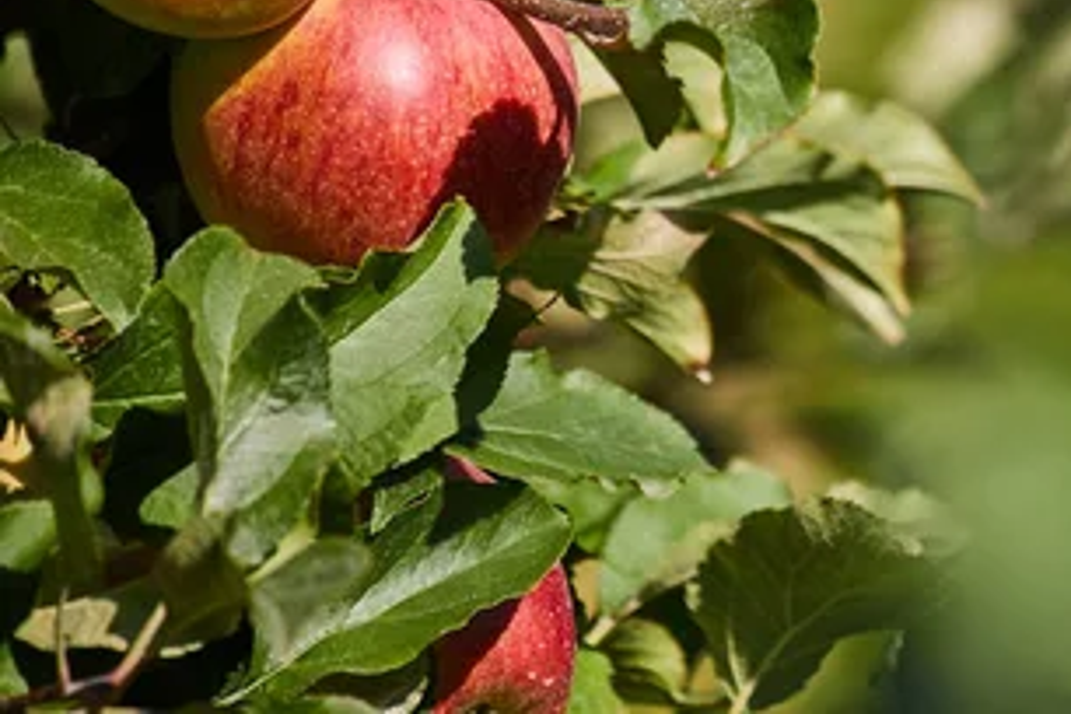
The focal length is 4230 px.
Question: Roughly how far is the point at (673,190) from the ripe red apple at (376,120) in the actual scene (cm)? A rough figure will do.
Answer: 10cm

Question: What's the spatial distance between the point at (54,229) and the point at (834,229) (cm)? A rough figure will do.
Answer: 18cm

Question: How far does the camera sit from the ripe red apple at (376,120) (cm)? A rough figure will do.
Answer: 77cm

